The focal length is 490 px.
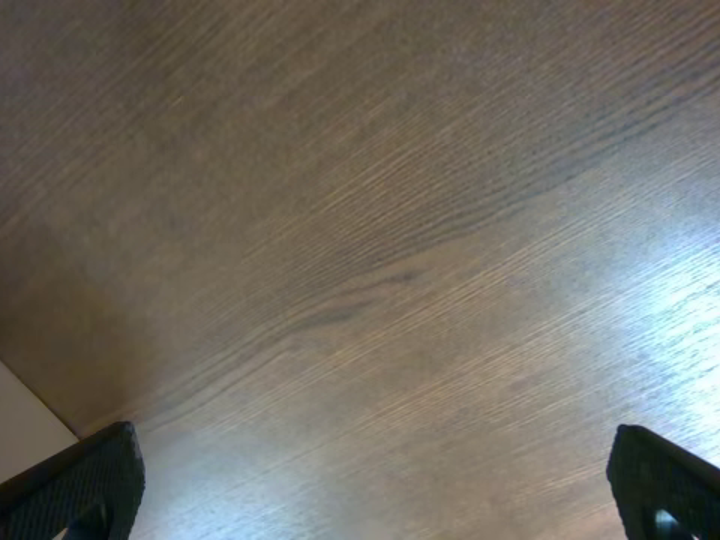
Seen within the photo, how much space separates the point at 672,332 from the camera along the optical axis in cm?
29.3

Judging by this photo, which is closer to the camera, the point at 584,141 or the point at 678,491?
the point at 678,491

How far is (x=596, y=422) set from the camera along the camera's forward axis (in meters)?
0.319

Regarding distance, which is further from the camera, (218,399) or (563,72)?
(218,399)

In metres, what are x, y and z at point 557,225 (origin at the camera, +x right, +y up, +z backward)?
(0.118, 0.026, -0.284)

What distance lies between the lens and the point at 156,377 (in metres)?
0.361

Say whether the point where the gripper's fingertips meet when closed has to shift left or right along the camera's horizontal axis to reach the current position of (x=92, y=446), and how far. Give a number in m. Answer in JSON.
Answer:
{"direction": "left", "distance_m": 0.048}

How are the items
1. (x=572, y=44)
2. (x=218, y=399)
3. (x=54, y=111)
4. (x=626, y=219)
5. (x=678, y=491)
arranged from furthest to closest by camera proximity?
1. (x=218, y=399)
2. (x=54, y=111)
3. (x=626, y=219)
4. (x=572, y=44)
5. (x=678, y=491)

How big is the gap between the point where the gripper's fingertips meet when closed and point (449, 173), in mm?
217

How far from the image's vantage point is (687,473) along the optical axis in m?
0.071

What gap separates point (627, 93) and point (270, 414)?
308 mm

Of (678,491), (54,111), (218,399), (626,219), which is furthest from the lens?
(218,399)

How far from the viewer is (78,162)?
31.9cm

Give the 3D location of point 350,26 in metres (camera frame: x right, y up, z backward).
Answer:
(-0.005, 0.136, -0.269)

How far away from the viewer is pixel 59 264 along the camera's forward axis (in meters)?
0.345

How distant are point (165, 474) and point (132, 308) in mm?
141

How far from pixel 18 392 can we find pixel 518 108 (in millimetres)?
404

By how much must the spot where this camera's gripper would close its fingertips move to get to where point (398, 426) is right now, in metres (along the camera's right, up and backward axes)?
(0.024, -0.076, -0.248)

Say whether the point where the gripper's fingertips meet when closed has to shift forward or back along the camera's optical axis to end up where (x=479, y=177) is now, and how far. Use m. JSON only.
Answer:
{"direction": "forward", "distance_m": 0.188}

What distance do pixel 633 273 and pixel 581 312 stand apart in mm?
38

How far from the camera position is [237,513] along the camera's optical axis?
15.35 inches

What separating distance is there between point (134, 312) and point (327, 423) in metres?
0.157

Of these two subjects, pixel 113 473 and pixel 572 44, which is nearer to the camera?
pixel 113 473

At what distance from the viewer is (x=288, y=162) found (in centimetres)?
29.8

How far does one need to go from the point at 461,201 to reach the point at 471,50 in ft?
0.275

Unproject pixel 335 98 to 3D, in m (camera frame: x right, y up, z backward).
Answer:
(-0.014, 0.100, -0.282)

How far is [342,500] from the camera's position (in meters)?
0.370
